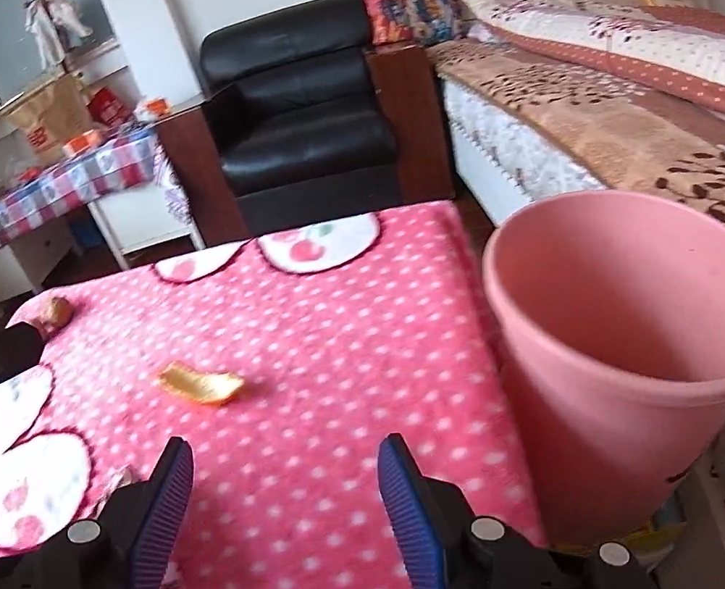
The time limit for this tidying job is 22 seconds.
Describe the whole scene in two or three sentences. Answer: A table with a pink polka-dot cloth fills the foreground, with a piece of peel lying on it and a pink bin standing to its right. Behind it are a black armchair with wooden sides and a bed with a patterned brown cover. On the left, a smaller table with a checked cloth holds a brown paper bag and other items.
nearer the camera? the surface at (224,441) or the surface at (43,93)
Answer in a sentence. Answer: It looks like the surface at (224,441) is nearer.
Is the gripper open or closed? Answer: Open
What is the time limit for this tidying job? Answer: 22 seconds
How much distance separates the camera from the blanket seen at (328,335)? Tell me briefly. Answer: Around 31.5 centimeters.
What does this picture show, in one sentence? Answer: It shows a gripper's view over a cloth-covered table in a furnished room, with a bin beside the table and a chair and bed behind it.
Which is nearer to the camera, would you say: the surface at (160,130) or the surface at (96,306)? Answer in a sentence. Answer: Pretty sure it's the surface at (96,306).
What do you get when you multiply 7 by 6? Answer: Multiplying 7 by 6 gives 42.
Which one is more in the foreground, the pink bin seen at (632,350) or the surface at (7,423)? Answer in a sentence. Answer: It's the surface at (7,423).
